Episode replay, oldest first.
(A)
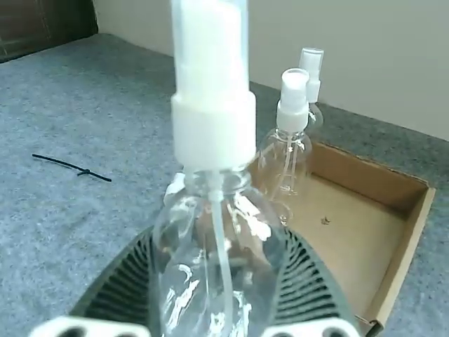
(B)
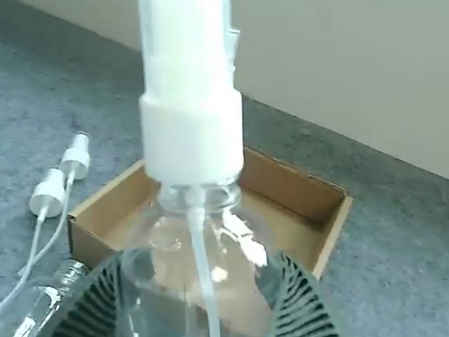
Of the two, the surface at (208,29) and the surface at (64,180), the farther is the surface at (64,180).
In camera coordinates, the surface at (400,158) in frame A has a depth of 38.3 centimeters.
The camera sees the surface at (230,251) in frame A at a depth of 9.7 centimeters.
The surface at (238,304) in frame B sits 9.5 centimeters from the camera.
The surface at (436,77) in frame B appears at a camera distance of 40.3 centimeters.
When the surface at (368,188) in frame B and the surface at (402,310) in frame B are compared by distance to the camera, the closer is the surface at (402,310) in frame B.
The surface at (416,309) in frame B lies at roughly 29.0 centimeters from the camera.
